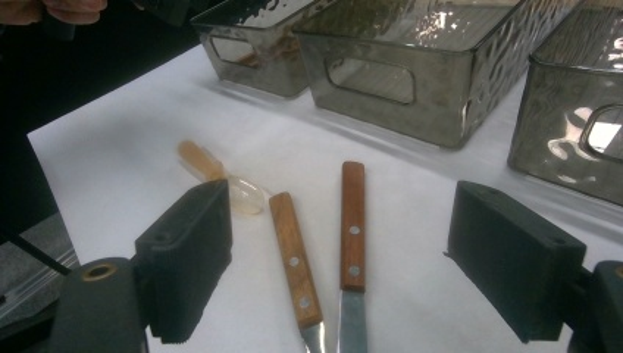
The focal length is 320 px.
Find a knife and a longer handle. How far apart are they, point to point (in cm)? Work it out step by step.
Knife: pixel (306, 303), depth ≈ 16.6 cm
Longer handle: pixel (353, 172), depth ≈ 22.7 cm
Gap across the image ≈ 7.6 cm
Depth gap = 22.7 − 16.6 = 6.1 cm
Distance = √(gap across the image² + depth gap²) = √(7.6² + 6.1²) = 9.7 cm
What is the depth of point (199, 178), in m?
0.283
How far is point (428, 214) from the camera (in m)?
0.202
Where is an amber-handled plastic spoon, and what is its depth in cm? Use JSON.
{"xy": [246, 193], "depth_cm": 25.4}
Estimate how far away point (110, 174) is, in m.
0.322
